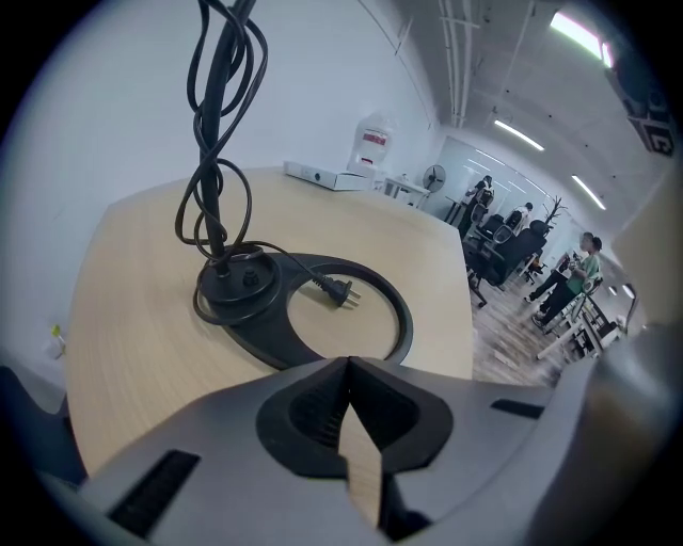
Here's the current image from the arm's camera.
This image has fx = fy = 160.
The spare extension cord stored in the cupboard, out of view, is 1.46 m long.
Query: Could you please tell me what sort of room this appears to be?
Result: An office-like indoor space
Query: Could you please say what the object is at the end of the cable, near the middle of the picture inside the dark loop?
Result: It is a black electrical plug with metal prongs.
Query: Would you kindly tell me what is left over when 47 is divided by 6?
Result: A remainder of 5
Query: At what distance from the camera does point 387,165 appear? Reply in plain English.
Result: The depth at point 387,165 is 187.8 cm.
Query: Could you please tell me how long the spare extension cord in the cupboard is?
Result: The spare extension cord is 1.46 m long.
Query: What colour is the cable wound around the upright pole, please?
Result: Black
